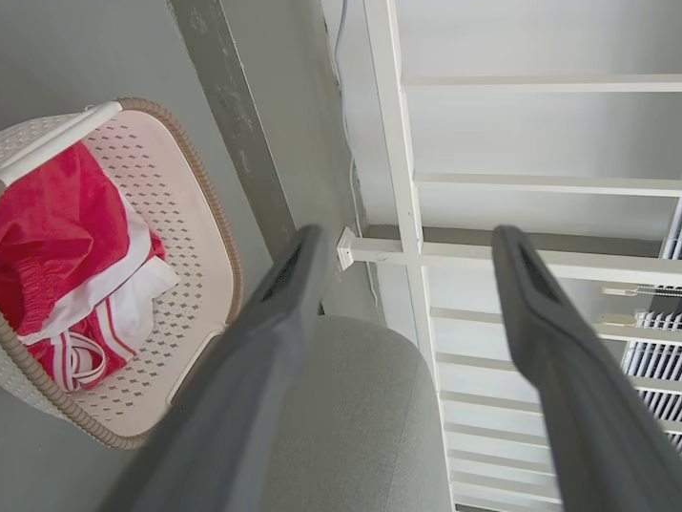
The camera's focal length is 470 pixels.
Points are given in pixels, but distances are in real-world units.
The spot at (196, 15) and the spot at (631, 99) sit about 820 millimeters from each other.
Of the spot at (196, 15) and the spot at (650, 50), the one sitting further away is the spot at (650, 50).
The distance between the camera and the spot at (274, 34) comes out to 715 millimeters.
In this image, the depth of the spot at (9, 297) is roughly 415 millimeters.
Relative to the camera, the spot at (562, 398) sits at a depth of 69 millimeters.
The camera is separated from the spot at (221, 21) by 607 millimeters.
